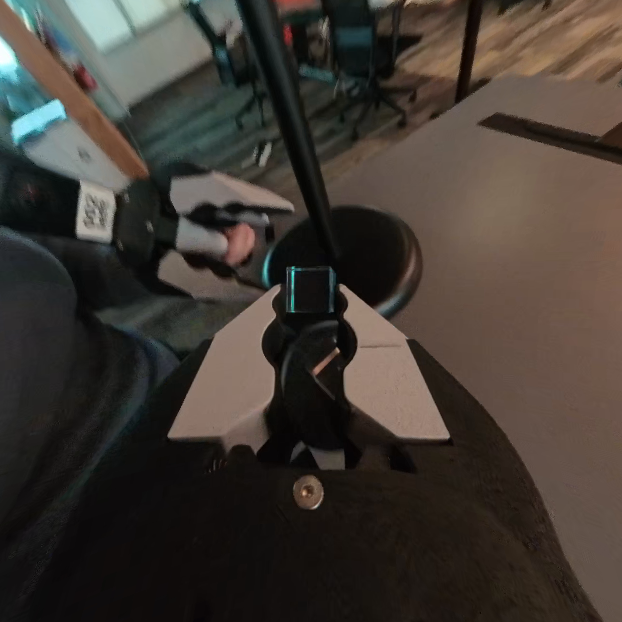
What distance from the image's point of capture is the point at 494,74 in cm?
210.7

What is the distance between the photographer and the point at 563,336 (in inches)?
10.88

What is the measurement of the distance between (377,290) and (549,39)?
341.3 cm

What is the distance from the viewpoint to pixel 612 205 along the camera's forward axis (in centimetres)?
33.6

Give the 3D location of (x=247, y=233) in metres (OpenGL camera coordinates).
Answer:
(-0.064, 0.077, -0.261)

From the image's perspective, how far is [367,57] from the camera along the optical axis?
179.3 centimetres

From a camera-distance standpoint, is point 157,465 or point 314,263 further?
point 314,263

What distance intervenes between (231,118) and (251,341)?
4.18m

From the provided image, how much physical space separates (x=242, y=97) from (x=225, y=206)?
4.61m

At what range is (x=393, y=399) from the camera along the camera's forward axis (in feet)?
0.24

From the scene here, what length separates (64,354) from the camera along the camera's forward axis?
0.24m

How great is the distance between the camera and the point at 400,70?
264.2cm

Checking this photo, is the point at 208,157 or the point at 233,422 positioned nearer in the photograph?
the point at 233,422

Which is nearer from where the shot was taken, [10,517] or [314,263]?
[10,517]

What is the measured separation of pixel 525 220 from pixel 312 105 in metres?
3.25

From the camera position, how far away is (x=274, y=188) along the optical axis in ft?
7.10

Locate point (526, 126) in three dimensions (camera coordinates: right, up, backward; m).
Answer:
(0.379, 0.324, -0.458)

